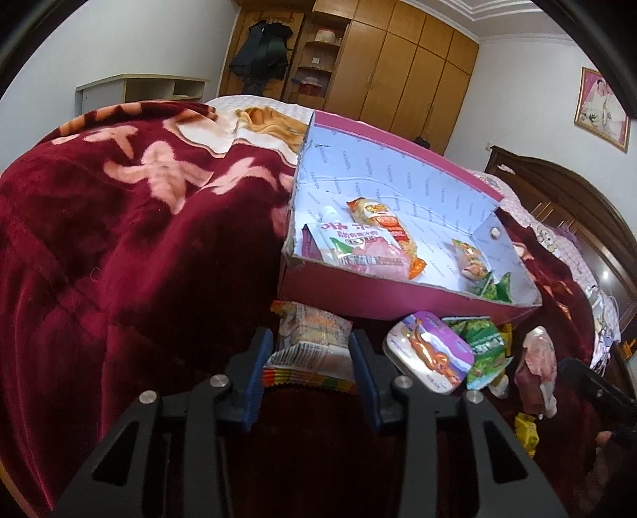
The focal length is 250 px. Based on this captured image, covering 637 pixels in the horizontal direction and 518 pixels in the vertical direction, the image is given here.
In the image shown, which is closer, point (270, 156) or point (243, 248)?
point (243, 248)

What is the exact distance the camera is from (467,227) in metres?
0.299

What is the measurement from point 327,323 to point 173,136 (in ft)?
1.201

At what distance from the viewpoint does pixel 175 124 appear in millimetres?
325

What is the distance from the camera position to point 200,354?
0.110 meters

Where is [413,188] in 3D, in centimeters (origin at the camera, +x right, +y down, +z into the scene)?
(12.8, -10.2, 26.4)

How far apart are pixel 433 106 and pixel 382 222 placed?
10.167 feet

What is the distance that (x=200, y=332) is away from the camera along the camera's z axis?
116mm

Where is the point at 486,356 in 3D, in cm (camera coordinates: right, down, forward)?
(12.3, 5.8, 12.7)

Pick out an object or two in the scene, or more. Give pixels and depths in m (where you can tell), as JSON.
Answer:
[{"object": "striped-edge snack packet", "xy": [309, 345], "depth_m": 0.104}, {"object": "red blanket", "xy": [120, 255], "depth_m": 0.134}, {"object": "purple tin", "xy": [428, 353], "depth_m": 0.132}, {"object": "pink box", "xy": [398, 297], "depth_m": 0.146}, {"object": "orange noodle packet", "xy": [384, 223]}, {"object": "pink-and-white pouch", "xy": [358, 249], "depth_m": 0.163}]

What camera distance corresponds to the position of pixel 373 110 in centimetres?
226.7

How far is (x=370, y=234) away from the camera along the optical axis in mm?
179

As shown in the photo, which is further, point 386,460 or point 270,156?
point 270,156

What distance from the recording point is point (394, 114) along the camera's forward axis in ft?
7.466

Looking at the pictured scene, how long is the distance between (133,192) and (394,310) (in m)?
0.262

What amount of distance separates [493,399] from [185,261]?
0.806ft

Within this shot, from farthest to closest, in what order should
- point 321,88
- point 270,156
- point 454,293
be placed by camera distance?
point 321,88
point 270,156
point 454,293

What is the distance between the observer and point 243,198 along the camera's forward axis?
19.2 centimetres
